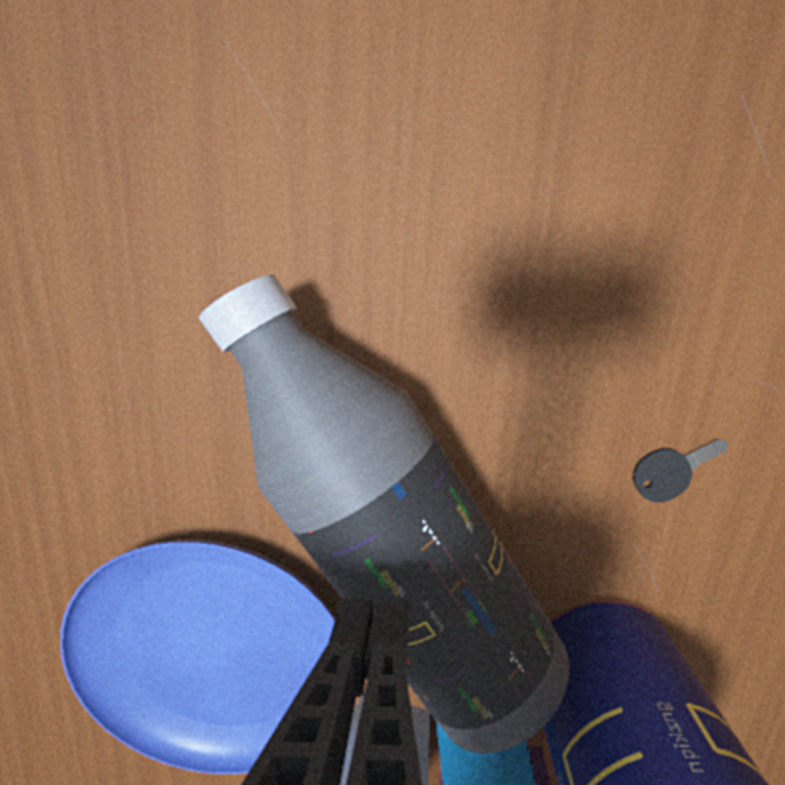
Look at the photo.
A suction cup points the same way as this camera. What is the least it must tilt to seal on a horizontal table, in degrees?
14
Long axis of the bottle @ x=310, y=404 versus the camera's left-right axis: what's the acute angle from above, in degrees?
58
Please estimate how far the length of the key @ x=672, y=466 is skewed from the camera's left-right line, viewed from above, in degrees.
41
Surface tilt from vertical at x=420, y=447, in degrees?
25
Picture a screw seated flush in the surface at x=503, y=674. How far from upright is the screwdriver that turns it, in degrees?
23
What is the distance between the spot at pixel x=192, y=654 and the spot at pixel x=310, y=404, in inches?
7.1
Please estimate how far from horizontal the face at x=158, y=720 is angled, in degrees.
23
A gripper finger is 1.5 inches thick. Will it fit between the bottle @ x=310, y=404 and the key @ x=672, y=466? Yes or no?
yes
